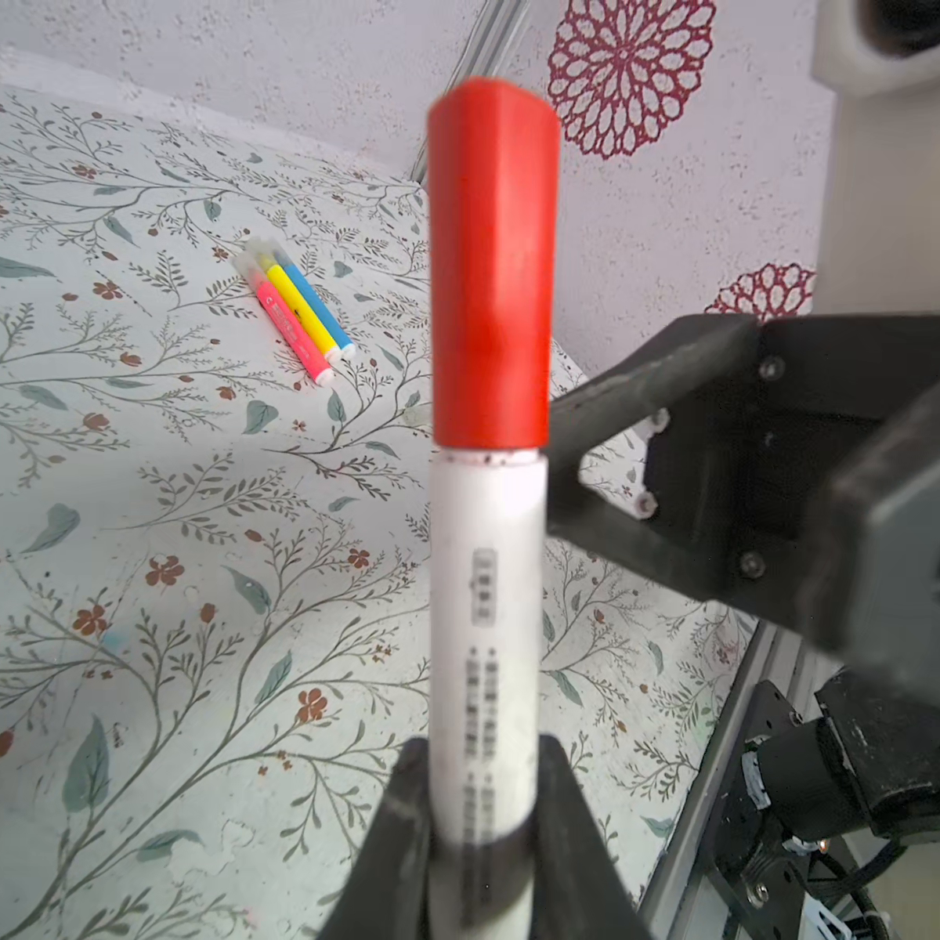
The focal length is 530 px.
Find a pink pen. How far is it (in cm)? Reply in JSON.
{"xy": [245, 262], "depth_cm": 43.0}
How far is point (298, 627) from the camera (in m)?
0.282
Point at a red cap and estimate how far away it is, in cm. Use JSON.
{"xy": [491, 128], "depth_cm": 5.9}
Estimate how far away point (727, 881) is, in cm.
31.8
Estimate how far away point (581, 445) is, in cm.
9.6
